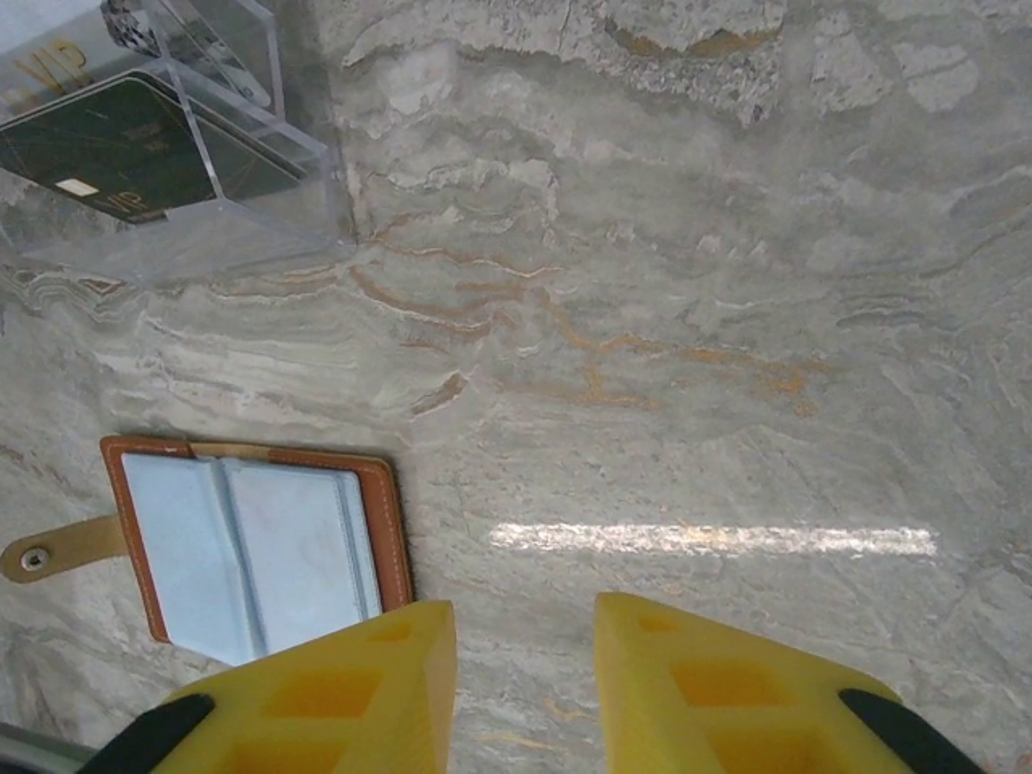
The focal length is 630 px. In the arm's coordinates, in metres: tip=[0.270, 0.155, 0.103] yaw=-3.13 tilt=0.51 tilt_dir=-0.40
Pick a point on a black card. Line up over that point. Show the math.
Black card: at (105, 153)
Going straight down, the gripper lands at: (673, 442)
Gap right in the image ≈ -0.156 m
Gap up in the image ≈ 0.082 m
Image right, in the arm's axes = (cos(yaw), sin(yaw)) = (cos(-3.13), sin(-3.13)) = (-1.000, -0.012)
Image up, in the arm's axes = (-sin(yaw), cos(yaw)) = (0.012, -1.000)
Move = gap right × image right + gap up × image up = -0.156 × (-1.000, -0.012) + 0.082 × (0.012, -1.000) = (0.157, -0.080) m
Target = tip + move = (0.270, 0.155) + (0.157, -0.080) = (0.427, 0.075) m
Distance to move = √(0.157² + (-0.080)²) = 0.176 m
Already lined up (within 0.02 m)? 0.176 ≥ 0.02, so no
